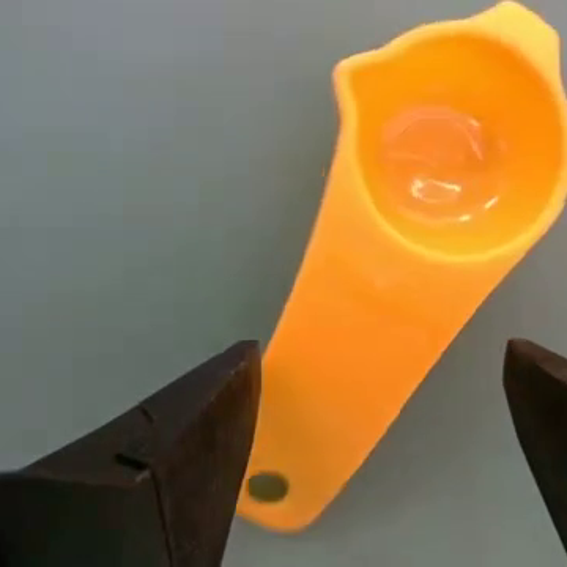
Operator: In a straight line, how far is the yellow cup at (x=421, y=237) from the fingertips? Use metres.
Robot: 0.029 m
